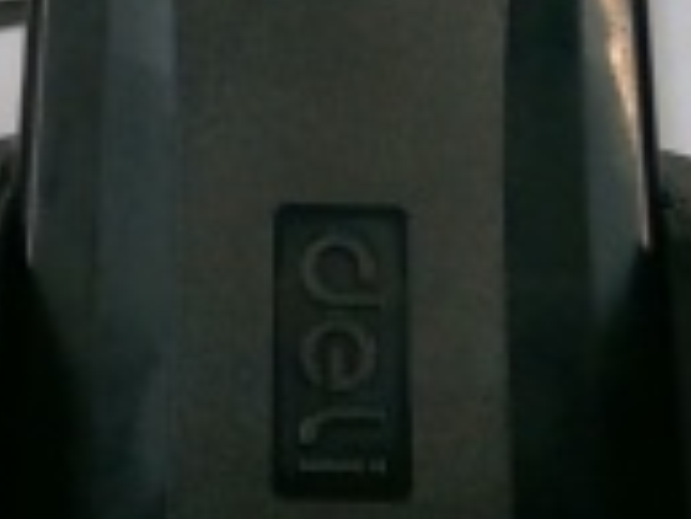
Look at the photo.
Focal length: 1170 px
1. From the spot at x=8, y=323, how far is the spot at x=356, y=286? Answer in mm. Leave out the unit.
23
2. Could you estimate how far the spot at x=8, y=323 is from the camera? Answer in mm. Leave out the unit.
77
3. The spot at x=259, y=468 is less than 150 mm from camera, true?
Yes
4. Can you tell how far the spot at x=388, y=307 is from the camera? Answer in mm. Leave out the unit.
79
